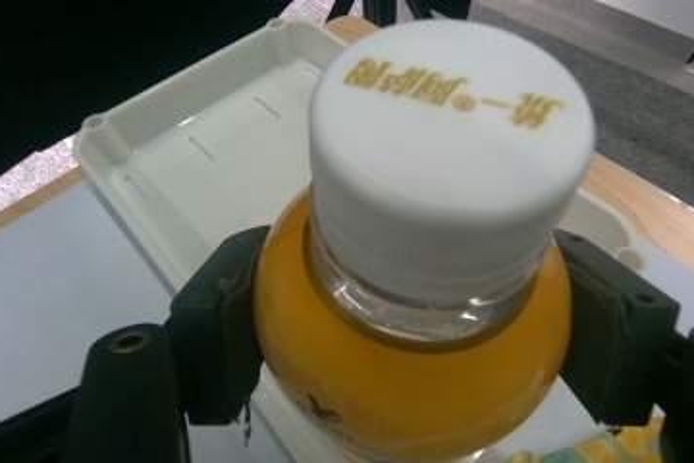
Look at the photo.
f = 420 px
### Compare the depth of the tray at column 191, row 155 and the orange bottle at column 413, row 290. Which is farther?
I'd go with the tray.

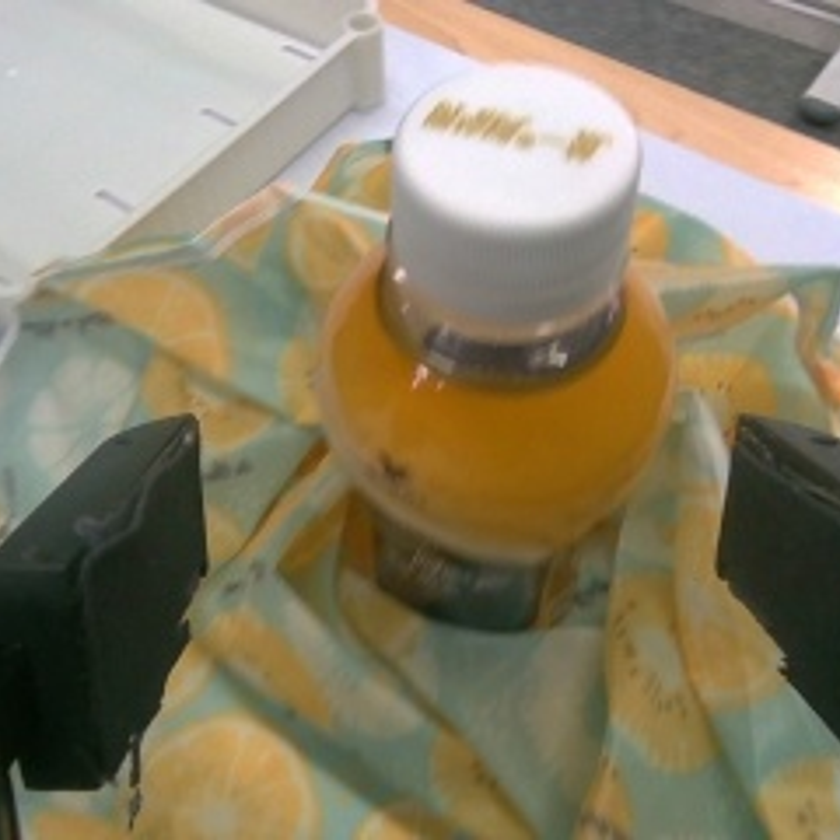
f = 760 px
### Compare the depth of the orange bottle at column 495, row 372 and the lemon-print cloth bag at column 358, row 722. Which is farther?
I'd go with the lemon-print cloth bag.

